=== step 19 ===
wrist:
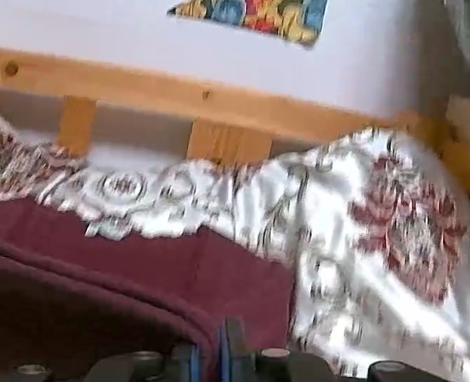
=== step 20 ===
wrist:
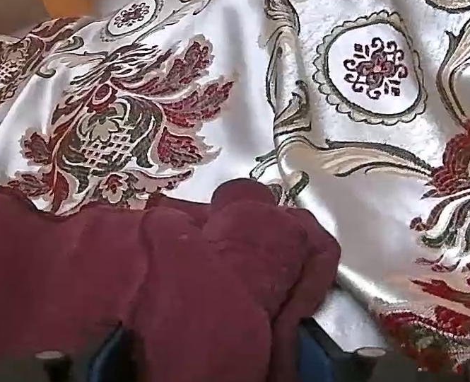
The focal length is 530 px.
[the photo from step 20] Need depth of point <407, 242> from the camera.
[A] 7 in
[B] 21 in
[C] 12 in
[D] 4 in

A

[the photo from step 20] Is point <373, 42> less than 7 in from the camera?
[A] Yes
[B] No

B

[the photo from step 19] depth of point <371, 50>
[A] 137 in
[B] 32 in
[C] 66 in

B

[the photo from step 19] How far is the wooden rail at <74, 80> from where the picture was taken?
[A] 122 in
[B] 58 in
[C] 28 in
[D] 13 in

C

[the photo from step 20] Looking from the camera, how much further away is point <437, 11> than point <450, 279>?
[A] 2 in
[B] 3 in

B

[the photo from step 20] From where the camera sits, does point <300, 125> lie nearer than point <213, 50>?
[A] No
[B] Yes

B

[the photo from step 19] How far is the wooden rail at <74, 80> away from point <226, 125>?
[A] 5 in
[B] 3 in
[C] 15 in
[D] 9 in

D

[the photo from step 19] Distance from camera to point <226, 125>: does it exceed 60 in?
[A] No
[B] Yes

A

